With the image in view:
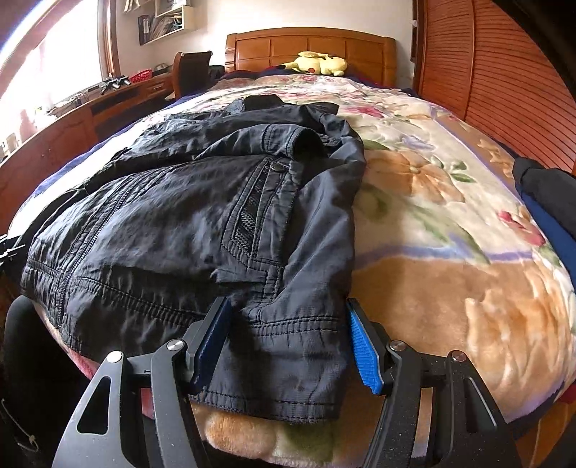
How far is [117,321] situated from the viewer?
111 millimetres

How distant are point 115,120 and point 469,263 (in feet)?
6.09

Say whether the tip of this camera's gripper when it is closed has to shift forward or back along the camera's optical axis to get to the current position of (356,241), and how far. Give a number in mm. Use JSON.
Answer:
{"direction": "forward", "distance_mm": 25}

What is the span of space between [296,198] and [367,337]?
115mm

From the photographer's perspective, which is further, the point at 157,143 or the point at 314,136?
the point at 157,143

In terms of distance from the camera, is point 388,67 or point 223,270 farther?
point 388,67

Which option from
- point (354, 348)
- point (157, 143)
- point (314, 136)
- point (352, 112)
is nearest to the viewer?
point (354, 348)

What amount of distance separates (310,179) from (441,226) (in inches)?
5.09

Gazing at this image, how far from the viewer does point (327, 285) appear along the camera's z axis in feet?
0.36

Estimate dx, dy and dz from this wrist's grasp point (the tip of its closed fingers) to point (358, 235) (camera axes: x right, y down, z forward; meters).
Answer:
(0.053, -0.043, 0.029)

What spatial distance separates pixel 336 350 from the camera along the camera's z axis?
0.09m

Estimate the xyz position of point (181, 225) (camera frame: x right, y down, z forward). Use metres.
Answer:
(-0.077, -0.015, 0.152)

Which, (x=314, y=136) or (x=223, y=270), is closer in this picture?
(x=223, y=270)

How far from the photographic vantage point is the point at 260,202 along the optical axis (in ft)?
0.53

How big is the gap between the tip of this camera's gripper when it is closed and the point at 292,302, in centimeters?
2.0

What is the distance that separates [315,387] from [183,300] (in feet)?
0.30

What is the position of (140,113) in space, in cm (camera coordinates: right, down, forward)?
(-113.1, -102.1, 122.5)

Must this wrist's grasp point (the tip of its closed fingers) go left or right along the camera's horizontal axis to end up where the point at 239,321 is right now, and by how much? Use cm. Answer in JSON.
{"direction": "left", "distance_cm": 2.6}

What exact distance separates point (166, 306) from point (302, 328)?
0.280 ft

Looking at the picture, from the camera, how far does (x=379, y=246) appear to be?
150 mm

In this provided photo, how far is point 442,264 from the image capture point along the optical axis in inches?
5.35

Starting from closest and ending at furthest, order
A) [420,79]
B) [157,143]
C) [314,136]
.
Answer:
[314,136] < [157,143] < [420,79]

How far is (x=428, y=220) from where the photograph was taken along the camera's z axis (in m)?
0.17

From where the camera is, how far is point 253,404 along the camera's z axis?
8.7 centimetres

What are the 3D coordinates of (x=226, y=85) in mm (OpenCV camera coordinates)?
(-409, -1116, 1220)

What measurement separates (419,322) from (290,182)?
0.14 meters

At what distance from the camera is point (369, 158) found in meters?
0.26
